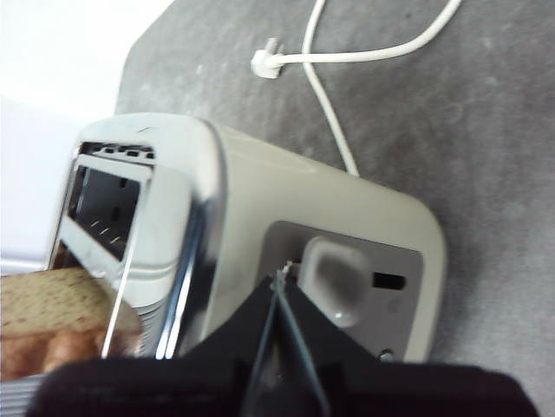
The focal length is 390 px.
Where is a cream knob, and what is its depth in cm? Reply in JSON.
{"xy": [340, 281], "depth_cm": 13.9}
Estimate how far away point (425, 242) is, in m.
0.212
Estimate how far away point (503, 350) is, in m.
0.214
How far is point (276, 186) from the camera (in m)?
0.151
